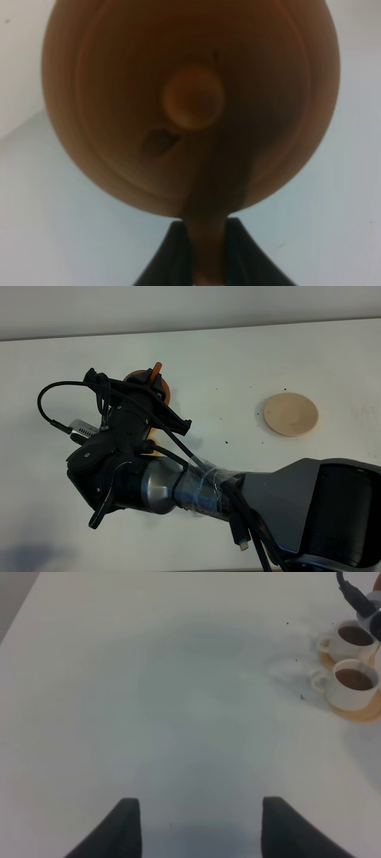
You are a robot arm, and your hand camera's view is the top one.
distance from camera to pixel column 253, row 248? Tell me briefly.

About 0.096 meters from the camera.

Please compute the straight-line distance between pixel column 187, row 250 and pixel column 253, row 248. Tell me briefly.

About 0.018 meters apart.

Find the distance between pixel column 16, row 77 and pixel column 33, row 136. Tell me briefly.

About 0.049 meters.

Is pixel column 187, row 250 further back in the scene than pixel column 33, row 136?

no

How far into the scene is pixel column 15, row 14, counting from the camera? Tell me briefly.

It's about 0.269 meters away.

